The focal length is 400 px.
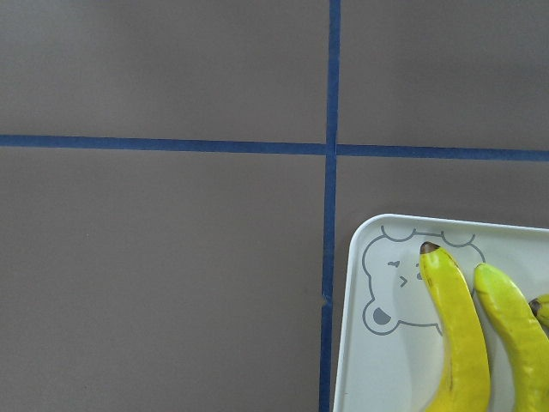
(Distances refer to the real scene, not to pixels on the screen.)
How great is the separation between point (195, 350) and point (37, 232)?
175mm

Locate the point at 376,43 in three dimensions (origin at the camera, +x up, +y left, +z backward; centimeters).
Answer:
(14.7, -9.0, -35.5)

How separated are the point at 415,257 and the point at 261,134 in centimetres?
17.8

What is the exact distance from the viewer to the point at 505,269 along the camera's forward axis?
36.6cm

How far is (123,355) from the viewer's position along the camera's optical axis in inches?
14.11

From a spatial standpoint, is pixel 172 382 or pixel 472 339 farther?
pixel 172 382

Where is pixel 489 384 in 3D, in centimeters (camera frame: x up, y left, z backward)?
(-14.7, -17.9, -33.2)

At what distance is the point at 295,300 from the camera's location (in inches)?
14.22

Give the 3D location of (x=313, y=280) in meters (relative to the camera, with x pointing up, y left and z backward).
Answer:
(-0.065, -0.035, -0.361)

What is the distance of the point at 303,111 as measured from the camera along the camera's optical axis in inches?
14.01

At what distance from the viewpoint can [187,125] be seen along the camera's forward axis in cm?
35.4

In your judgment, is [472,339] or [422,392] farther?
[422,392]

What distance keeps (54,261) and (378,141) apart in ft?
1.012

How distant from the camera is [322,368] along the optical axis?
0.364m

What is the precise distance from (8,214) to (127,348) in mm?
160

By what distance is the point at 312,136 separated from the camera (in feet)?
1.171

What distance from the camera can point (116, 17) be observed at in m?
0.349

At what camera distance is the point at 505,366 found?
1.187 feet

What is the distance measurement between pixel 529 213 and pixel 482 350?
5.26 inches

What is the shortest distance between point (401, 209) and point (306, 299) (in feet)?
0.391
